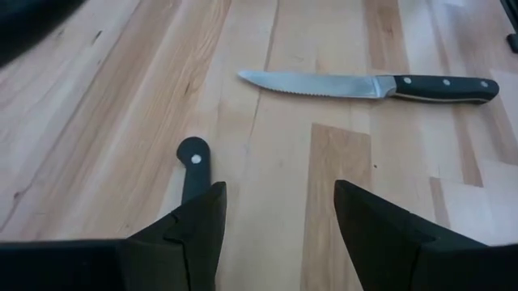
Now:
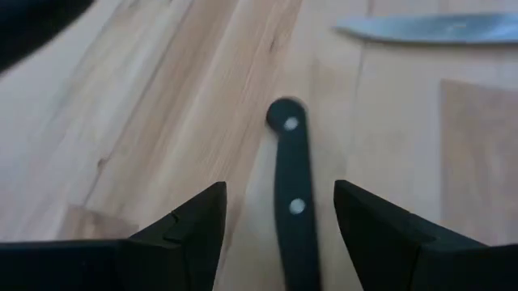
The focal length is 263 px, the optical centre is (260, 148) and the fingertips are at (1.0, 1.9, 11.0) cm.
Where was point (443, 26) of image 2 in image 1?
[315, 82]
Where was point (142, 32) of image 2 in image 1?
[64, 69]
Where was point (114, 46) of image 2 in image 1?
[34, 80]
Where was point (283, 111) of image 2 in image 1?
[191, 148]
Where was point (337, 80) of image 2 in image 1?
[238, 120]
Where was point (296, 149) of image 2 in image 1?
[200, 179]
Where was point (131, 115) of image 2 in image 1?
[51, 150]
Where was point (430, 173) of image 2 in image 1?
[299, 193]
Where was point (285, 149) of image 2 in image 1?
[190, 179]
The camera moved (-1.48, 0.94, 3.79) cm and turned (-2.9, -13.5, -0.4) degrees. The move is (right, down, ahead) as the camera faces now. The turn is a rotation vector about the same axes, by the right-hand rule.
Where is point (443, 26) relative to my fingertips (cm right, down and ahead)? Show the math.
Same point in image 1: (315, 82)
Lens distortion: small
Corrected for the turn = (315, 82) rotated by (2.9, 13.5, 0.4) degrees = (386, 62)
Shift in x = 386 - 443 = -57 px
Pixels from centre = 386 - 260 = 126 px
Depth = (focal length * move right - pixels from centre * move ahead) / shift = (263 * (-1.48) - 126 * 3.79) / (-57) = (-389.24 - 477.54) / (-57) = -866.78 / (-57) = 15.2 cm
Right of the camera ≈ 10.7 cm
Down from the camera ≈ -7.2 cm
From the fingertips = (right, down, depth) - fingertips = (10.7, -7.2, 15.2) - (1.0, 1.9, 11.0) = (9.7, -9.1, 4.2) cm
Between the fingers? no
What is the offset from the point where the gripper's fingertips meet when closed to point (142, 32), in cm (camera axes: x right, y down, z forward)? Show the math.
Same point in image 1: (64, 69)
Lens distortion: small
Corrected for the turn = (64, 69) rotated by (2.9, 13.5, 0.4) degrees = (146, 64)
Shift in y = 64 - 32 = 32 px
Pixels from centre = 64 - 148 = -84 px
Depth = (focal length * move down - pixels from centre * move ahead) / shift = (263 * 0.94 - (-84) * 3.79) / 32 = (247.22 - (-318.36)) / 32 = 565.58 / 32 = 17.7 cm
Right of the camera ≈ -8.1 cm
Down from the camera ≈ -7.9 cm
From the fingertips = (right, down, depth) - fingertips = (-8.1, -7.9, 17.7) - (1.0, 1.9, 11.0) = (-9.1, -9.8, 6.7) cm
Between the fingers? no
